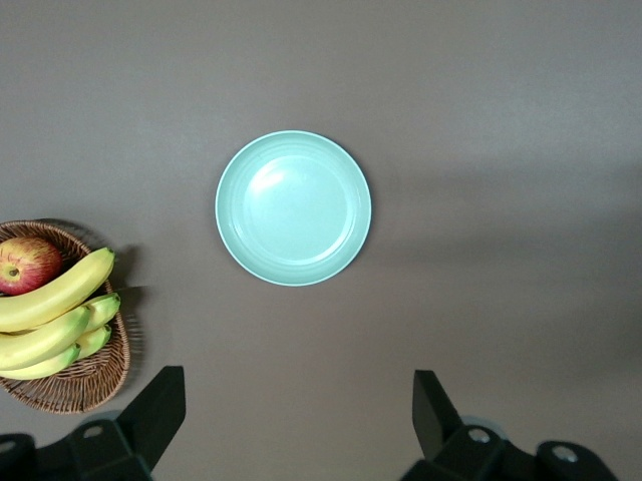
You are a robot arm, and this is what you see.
Is the mint-green plate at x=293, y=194 located on the left relative to the gripper in this image? (yes/no) yes
how far till the fingertips are even with the mint-green plate
Reply in plain English. Still 13.9 in.
